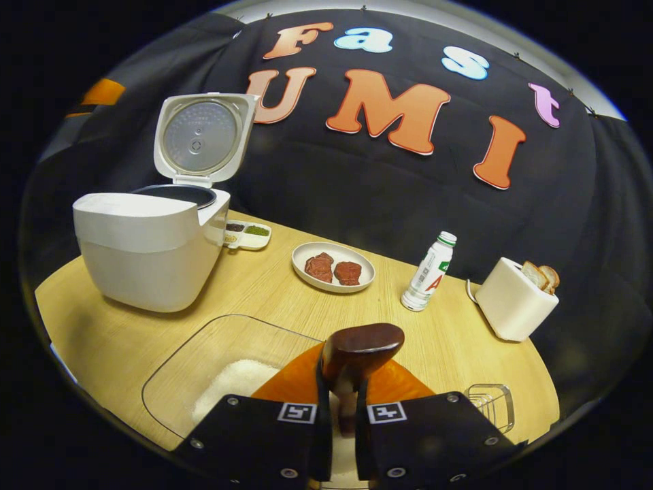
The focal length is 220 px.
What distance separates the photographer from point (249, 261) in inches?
19.56

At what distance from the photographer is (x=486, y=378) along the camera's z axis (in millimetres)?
238

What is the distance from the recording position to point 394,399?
67 millimetres

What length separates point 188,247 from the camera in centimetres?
23.6

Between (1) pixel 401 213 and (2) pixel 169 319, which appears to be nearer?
(2) pixel 169 319

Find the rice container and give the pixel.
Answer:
[222,367]

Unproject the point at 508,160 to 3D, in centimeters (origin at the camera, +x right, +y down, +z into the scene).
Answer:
(64.5, -35.3, 52.3)

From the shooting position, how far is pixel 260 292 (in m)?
0.395

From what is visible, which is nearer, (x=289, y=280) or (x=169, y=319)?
(x=169, y=319)

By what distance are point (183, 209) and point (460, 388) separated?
0.480 meters

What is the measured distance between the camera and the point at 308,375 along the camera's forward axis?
9.1 cm

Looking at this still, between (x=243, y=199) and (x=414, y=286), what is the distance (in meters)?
0.733

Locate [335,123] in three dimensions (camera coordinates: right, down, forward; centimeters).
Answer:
(2.2, -46.5, 63.2)

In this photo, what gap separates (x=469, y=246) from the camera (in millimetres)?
684

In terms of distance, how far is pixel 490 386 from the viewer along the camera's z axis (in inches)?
8.52

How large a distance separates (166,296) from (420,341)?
0.423 meters

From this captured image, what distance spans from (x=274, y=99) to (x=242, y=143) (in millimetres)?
433

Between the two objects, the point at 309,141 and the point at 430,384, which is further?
the point at 309,141
